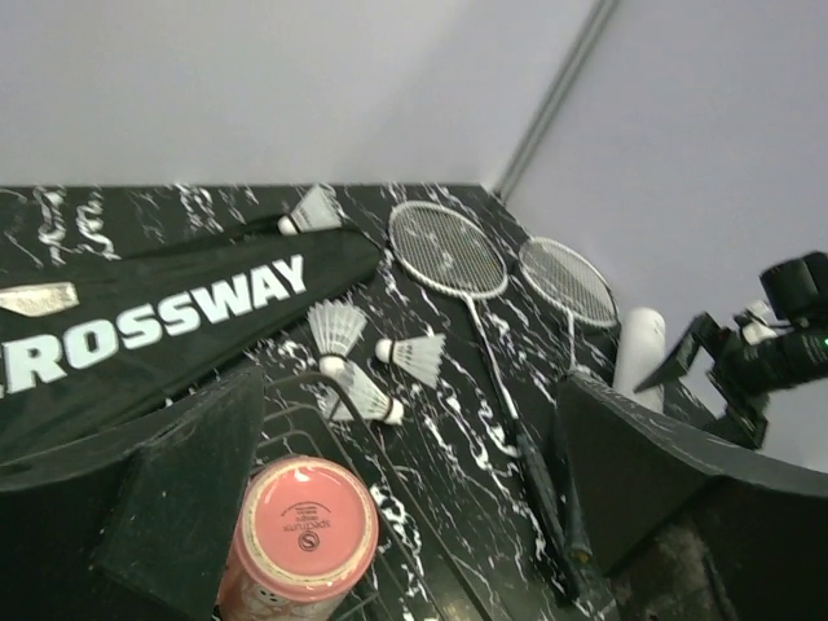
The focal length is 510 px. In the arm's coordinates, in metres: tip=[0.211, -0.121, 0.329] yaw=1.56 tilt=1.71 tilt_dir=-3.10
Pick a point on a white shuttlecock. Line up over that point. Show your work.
White shuttlecock: pixel (418, 356)
Where the gripper would land: (288, 601)
Gap right in the image ~ 0.110 m
Gap up in the image ~ 0.312 m
Image right, in the arm's axes = (cos(yaw), sin(yaw)) = (cos(1.56), sin(1.56)) = (0.011, 1.000)
Image up, in the arm's axes = (-sin(yaw), cos(yaw)) = (-1.000, 0.011)
Move = gap right * image right + gap up * image up = 0.110 * (0.011, 1.000) + 0.312 * (-1.000, 0.011) = (-0.311, 0.113) m
Goal = tip + move = (0.211, -0.121) + (-0.311, 0.113) = (-0.100, -0.008) m
Distance to move = sqrt((-0.311)**2 + 0.113**2) = 0.331 m
Already lined up (within 0.02 m)? 0.331 >= 0.02, so no
